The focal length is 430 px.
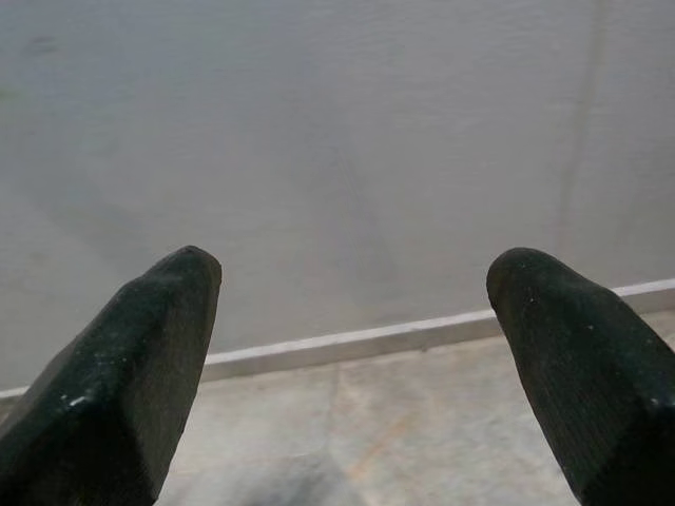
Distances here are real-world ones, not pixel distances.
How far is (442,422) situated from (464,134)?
0.537 m

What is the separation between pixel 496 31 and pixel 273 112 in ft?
0.744

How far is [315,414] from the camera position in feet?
2.753

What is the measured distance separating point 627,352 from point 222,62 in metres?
0.418

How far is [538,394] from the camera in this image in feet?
0.261

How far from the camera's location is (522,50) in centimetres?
40.7

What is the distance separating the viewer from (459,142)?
1.587 feet

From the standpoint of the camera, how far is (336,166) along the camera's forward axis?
1.650 feet

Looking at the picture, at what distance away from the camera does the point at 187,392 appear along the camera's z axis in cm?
8.2

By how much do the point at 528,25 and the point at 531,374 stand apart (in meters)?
0.407

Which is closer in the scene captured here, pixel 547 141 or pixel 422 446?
pixel 547 141

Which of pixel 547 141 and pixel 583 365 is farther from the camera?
pixel 547 141

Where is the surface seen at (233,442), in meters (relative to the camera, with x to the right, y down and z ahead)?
(-0.202, 0.389, 0.849)

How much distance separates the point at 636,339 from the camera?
0.203 ft

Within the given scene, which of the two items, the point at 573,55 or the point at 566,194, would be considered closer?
the point at 573,55

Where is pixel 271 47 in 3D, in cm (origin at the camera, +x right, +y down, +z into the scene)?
(-5.9, -18.4, 39.4)

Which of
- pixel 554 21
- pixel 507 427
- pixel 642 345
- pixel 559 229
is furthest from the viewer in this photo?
pixel 507 427

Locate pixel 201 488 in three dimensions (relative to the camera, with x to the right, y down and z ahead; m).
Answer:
(-0.255, 0.464, 0.816)

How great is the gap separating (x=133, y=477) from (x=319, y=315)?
28.01 inches

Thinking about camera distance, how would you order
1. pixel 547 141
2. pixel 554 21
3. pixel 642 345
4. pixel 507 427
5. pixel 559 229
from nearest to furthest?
pixel 642 345, pixel 554 21, pixel 547 141, pixel 559 229, pixel 507 427

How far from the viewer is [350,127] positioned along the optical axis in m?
0.462

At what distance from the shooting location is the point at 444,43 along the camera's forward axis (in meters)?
0.399

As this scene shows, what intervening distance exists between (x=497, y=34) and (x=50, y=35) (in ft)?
1.313
